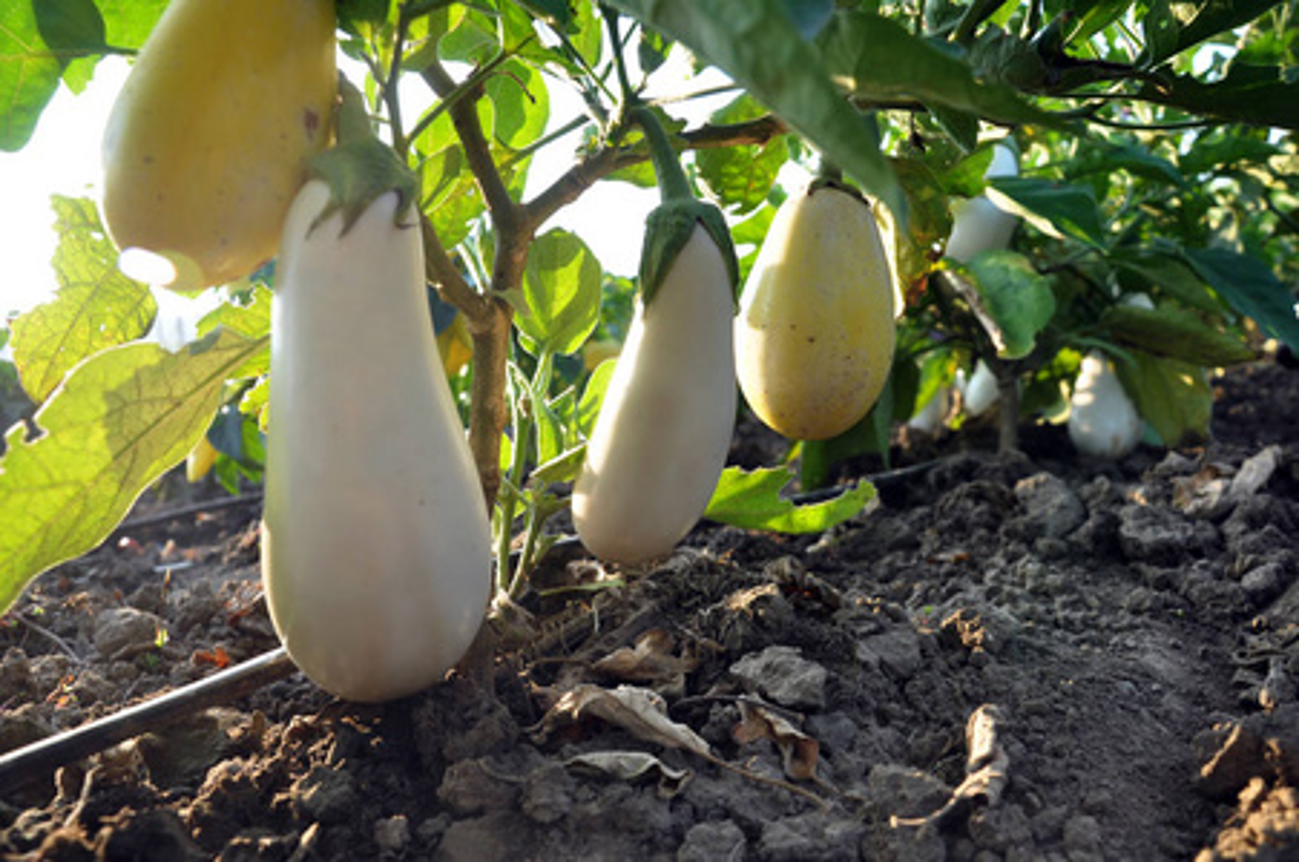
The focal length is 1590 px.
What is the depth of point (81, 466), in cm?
54.2
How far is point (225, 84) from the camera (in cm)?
50.5
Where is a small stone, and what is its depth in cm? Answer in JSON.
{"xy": [783, 676], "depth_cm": 63.2}
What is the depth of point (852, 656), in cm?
66.4
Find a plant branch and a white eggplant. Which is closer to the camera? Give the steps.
Plant branch: at (636, 156), depth ≈ 64.9 cm
White eggplant: at (366, 464), depth ≈ 49.9 cm
Comparison: 49.9 < 64.9
Answer: white eggplant
